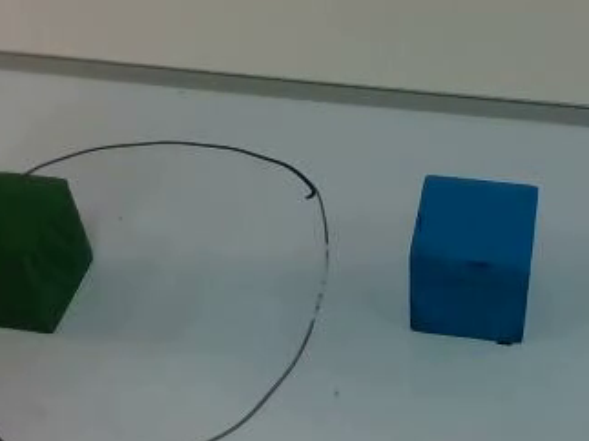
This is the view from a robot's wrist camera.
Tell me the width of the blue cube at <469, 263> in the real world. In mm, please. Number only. 48
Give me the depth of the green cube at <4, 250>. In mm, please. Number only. 453
